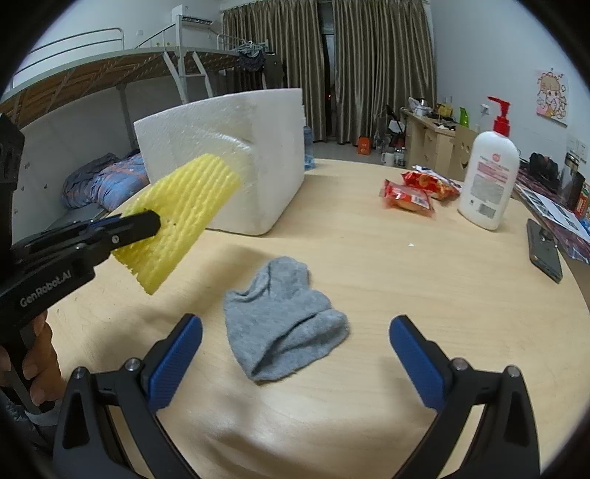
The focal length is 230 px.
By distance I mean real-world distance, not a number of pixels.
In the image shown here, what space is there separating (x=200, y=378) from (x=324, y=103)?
3731mm

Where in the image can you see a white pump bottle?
[486, 177]

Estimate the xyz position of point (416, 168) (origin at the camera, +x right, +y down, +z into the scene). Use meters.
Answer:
(0.229, -0.157, 0.367)

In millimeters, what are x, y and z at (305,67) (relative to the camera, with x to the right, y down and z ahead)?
(152, -2801, 2596)

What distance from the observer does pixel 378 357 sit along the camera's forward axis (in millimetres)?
145

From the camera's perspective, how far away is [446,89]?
1812 mm

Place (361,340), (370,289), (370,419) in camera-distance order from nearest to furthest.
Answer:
1. (370,419)
2. (361,340)
3. (370,289)

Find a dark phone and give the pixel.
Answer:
(544, 248)

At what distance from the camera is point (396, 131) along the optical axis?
2325mm

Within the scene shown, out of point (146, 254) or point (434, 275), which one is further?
point (434, 275)

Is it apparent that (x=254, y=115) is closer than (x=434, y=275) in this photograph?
Yes

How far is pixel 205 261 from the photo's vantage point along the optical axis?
0.773ft

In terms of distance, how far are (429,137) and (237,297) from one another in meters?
1.796

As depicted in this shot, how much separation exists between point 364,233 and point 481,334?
17.4cm

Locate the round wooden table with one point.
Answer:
(423, 272)

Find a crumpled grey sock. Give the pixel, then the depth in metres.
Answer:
(284,316), 0.155 metres

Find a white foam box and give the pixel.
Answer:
(229,162)

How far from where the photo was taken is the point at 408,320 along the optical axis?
0.324 feet

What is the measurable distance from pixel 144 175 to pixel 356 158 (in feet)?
8.140

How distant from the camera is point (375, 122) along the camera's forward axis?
279.1cm

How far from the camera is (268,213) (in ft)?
0.830

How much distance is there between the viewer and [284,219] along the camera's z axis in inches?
11.36
